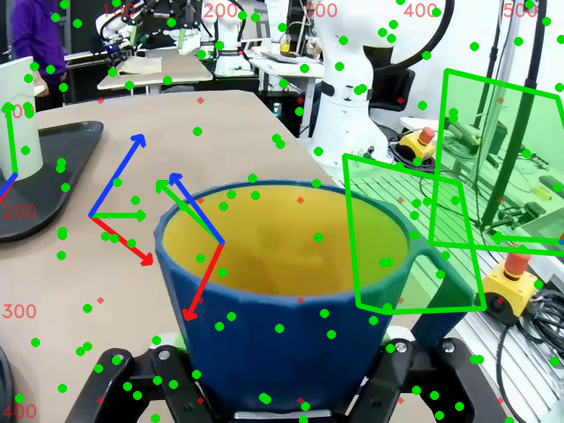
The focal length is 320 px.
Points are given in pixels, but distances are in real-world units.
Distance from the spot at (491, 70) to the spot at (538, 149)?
~88.0 cm
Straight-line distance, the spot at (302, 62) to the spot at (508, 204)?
~176.0 cm
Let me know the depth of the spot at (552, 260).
~41.7 cm
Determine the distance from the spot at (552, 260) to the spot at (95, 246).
~67.2 cm
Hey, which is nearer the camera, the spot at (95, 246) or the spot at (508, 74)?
the spot at (95, 246)
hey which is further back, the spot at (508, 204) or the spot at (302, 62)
the spot at (302, 62)
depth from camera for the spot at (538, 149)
~146.9 cm
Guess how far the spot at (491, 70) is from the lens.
~100.3 cm
